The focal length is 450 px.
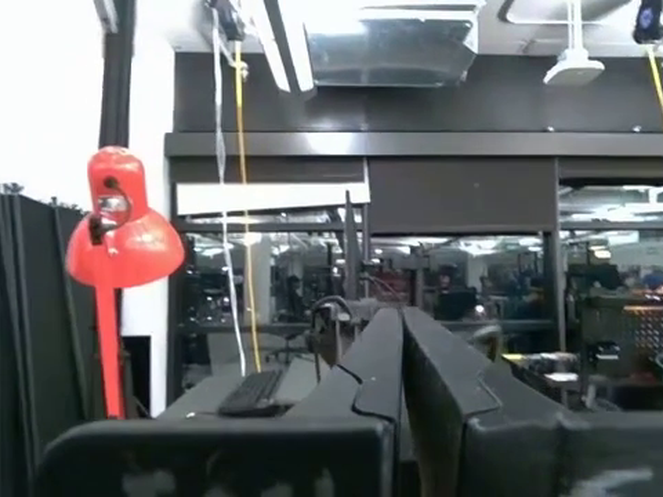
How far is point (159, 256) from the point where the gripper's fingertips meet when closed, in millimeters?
470

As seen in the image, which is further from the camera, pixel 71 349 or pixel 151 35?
pixel 151 35

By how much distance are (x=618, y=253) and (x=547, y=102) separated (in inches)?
60.19

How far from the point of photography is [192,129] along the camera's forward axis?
4530 mm

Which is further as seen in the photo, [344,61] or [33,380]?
[344,61]

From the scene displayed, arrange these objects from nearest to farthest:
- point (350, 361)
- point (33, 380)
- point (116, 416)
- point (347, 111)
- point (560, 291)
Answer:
point (350, 361) < point (116, 416) < point (33, 380) < point (560, 291) < point (347, 111)

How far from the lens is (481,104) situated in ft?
13.559

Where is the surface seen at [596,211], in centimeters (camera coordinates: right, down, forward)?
(244.1, -33.7, 397.0)

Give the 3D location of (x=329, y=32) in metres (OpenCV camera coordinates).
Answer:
(-0.011, -1.752, 3.646)

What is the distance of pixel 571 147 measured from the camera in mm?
3950

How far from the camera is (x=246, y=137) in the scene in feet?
14.407

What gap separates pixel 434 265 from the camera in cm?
411.6

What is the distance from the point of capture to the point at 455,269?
407.8 centimetres

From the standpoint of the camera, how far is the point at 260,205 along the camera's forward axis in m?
4.460

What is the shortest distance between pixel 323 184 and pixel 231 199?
935mm

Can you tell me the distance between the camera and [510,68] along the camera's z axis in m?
4.127

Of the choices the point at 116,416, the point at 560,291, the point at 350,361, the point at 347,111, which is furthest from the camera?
the point at 347,111

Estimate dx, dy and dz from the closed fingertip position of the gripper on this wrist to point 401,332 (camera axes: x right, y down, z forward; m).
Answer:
(-0.004, -0.002, -0.019)

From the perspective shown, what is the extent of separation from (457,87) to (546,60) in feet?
2.859

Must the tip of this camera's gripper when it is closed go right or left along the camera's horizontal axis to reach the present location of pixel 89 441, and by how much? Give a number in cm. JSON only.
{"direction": "left", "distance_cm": 3.7}

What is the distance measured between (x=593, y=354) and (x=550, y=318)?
1.484 meters

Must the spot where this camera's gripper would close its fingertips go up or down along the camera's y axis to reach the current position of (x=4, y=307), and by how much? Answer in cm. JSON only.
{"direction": "down", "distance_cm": 29.9}

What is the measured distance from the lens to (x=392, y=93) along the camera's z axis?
13.967 feet

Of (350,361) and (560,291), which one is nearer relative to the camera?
(350,361)

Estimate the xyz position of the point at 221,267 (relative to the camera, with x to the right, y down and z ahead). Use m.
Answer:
(-1.082, 0.187, 4.557)

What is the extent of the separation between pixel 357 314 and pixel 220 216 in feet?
13.998

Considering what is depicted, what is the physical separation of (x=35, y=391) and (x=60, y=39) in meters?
2.357
